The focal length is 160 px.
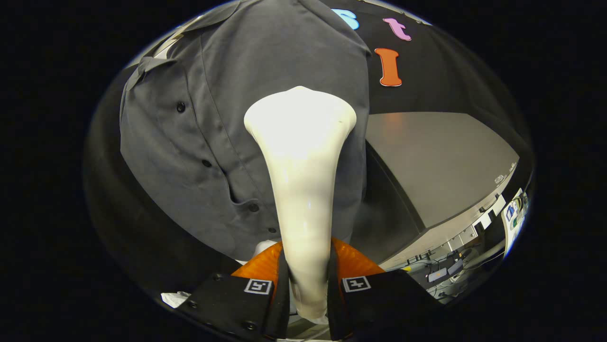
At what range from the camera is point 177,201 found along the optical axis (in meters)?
0.218

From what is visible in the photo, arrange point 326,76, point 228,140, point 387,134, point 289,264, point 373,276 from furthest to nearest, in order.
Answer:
point 387,134 → point 228,140 → point 326,76 → point 289,264 → point 373,276

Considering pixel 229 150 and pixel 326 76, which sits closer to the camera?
pixel 326 76

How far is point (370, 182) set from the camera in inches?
9.81

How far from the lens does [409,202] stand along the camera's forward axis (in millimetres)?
143

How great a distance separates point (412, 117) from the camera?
0.310 meters

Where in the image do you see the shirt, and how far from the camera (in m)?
(199, 133), 0.152 m

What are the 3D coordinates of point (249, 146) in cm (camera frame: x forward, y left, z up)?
(17.3, 6.9, 4.2)

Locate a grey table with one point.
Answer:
(441, 156)

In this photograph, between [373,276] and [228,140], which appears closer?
[373,276]

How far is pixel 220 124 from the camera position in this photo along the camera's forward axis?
15.2cm

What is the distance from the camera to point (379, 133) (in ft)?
0.834

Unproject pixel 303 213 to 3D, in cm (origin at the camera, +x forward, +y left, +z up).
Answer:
(10.1, 0.3, -2.7)

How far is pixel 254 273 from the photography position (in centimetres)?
7.7

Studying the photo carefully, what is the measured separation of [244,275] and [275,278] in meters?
0.020

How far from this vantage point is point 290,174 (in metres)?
0.103

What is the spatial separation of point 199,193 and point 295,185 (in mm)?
213

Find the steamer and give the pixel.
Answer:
[300, 190]

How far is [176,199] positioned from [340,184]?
297 millimetres

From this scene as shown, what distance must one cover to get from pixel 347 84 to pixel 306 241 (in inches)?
6.55
